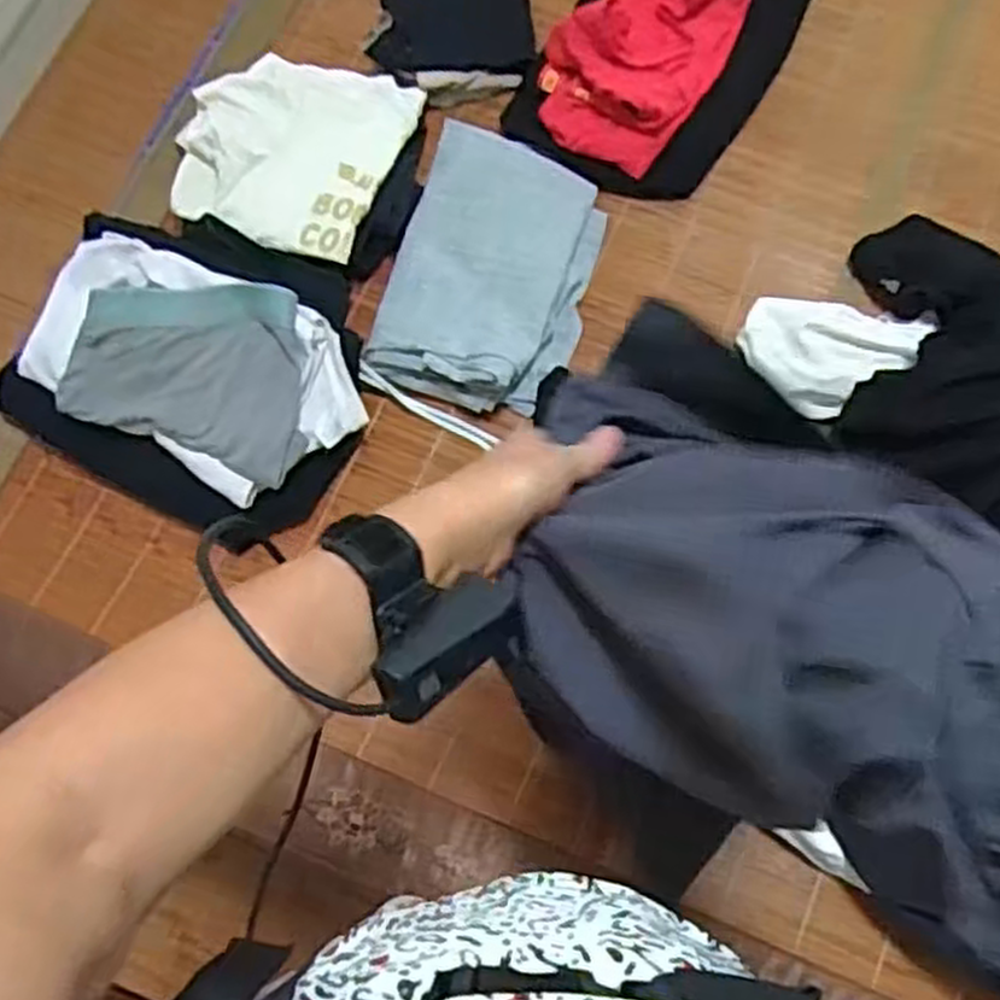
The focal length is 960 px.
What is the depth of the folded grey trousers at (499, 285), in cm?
95.5
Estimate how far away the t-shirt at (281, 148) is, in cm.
97.8
